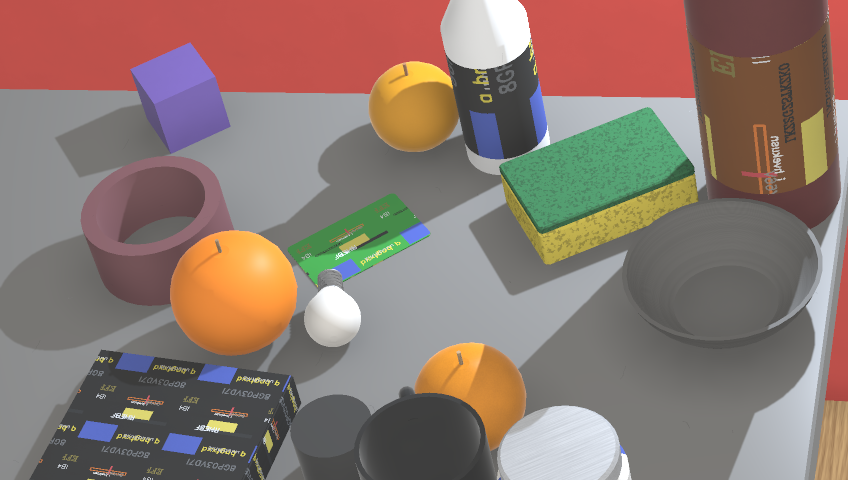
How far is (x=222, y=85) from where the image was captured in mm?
2214

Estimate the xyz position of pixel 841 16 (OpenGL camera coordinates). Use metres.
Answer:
(0.354, 0.189, -1.997)

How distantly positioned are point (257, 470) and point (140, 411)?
9.2 cm

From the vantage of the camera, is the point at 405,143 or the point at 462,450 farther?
the point at 405,143

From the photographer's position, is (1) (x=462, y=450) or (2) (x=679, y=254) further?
(2) (x=679, y=254)

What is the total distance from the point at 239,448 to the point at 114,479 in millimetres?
79

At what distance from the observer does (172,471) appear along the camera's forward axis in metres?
1.45

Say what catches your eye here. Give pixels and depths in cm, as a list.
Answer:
- mug (424, 440): 137.3 cm
- cube (180, 97): 167.9 cm

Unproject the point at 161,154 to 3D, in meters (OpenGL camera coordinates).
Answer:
(-0.190, 0.062, -1.706)

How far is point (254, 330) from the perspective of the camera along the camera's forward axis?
59.21 inches

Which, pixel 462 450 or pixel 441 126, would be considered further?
pixel 441 126

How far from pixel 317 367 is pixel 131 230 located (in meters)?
0.20

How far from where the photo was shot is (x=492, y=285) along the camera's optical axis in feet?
5.09

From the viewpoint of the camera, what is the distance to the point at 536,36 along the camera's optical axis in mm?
2086

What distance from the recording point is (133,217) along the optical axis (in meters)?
1.64

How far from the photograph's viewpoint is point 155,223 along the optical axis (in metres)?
1.65

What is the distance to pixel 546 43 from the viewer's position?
2090 mm
